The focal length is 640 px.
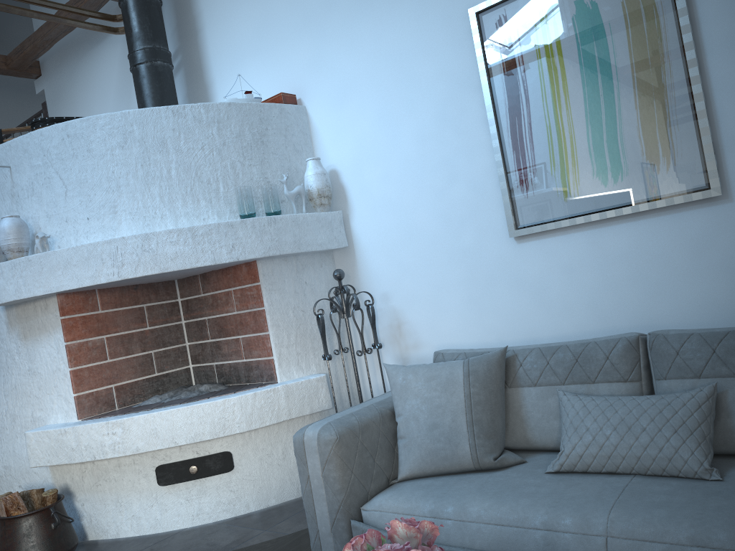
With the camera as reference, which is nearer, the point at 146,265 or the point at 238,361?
the point at 146,265

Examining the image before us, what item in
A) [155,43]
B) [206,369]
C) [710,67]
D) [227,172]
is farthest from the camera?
[155,43]

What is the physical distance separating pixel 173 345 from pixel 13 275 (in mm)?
996

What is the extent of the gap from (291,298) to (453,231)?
1031 mm

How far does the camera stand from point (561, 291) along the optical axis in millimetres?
3125

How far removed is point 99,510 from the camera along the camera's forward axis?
3.50 metres

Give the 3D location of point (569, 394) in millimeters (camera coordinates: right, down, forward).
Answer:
(753, 443, 2373)

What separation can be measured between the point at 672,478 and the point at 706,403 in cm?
28

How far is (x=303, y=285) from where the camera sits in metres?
3.80

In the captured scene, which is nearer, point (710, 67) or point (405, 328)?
point (710, 67)

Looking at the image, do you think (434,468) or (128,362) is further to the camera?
(128,362)

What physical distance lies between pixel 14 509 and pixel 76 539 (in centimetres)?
36

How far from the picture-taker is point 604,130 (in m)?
2.89

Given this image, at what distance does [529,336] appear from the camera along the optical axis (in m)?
3.25

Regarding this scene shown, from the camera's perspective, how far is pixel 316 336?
12.5 feet

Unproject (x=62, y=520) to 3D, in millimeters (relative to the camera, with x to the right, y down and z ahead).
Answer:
(-1564, 1256, 3260)

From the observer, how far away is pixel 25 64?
5.48 m

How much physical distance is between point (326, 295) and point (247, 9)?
2016mm

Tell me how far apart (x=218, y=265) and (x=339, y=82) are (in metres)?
1.33

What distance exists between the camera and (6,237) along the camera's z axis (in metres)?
3.45

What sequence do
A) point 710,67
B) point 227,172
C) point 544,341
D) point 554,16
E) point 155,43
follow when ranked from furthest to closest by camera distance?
point 155,43 → point 227,172 → point 544,341 → point 554,16 → point 710,67

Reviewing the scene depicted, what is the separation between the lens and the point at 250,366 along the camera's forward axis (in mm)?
3758

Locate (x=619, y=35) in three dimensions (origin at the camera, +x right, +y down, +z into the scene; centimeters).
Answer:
(111, -106, 281)
